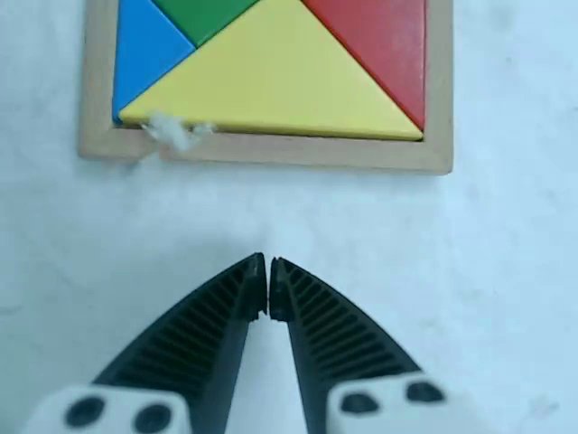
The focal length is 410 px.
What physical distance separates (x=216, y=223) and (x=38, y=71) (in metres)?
0.080

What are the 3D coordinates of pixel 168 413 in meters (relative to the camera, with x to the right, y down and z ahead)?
(-0.023, 0.035, 0.073)

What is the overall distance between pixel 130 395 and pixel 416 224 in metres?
0.106

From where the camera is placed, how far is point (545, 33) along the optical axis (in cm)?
15.5

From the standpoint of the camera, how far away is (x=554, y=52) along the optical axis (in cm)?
15.4

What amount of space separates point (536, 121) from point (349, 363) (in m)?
0.120

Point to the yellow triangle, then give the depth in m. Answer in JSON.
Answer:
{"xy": [271, 86], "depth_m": 0.137}

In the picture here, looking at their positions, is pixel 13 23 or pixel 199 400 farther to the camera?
pixel 13 23

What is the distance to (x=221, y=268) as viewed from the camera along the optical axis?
0.457ft

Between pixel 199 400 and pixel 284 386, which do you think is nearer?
pixel 199 400

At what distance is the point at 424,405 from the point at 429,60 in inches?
4.51

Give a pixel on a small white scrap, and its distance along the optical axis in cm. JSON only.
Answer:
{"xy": [172, 132], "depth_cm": 13.5}

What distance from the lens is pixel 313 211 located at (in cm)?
14.3

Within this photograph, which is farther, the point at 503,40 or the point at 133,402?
the point at 503,40

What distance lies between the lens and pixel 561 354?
0.146m

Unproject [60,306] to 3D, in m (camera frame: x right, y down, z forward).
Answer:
(-0.078, 0.029, 0.135)

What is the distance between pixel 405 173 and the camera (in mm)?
145

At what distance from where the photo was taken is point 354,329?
0.322 ft

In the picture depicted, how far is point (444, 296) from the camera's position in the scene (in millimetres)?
144
